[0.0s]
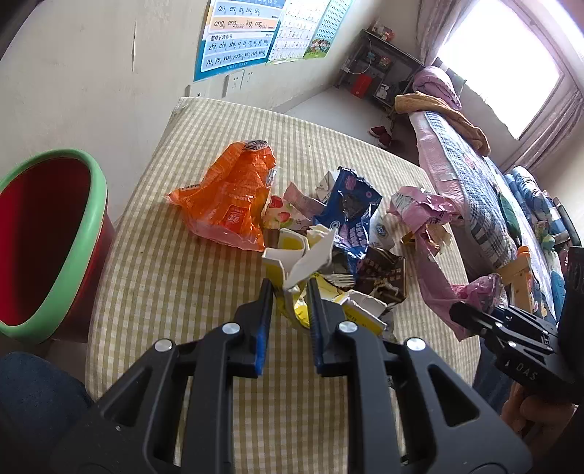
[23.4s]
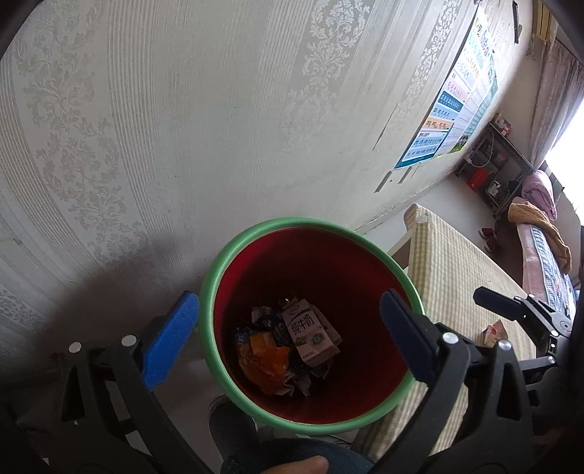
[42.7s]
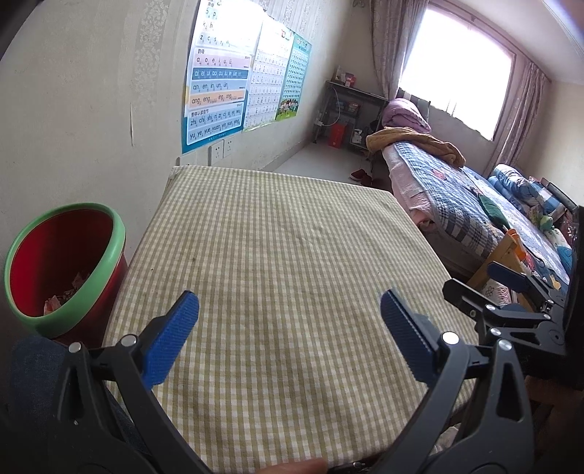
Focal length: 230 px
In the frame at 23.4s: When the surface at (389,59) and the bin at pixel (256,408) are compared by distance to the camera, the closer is the bin at pixel (256,408).
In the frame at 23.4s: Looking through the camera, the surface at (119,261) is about 236 mm away.
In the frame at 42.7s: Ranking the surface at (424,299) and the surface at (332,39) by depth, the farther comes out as the surface at (332,39).
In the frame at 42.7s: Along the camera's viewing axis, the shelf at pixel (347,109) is 2210 mm out.
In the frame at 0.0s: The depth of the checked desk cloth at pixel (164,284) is 171 mm.
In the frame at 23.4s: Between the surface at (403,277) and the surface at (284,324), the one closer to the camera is the surface at (403,277).
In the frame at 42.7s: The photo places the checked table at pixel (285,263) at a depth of 309 mm.
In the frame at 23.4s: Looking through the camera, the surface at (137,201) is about 199 mm away.
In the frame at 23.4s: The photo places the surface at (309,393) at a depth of 293 mm.
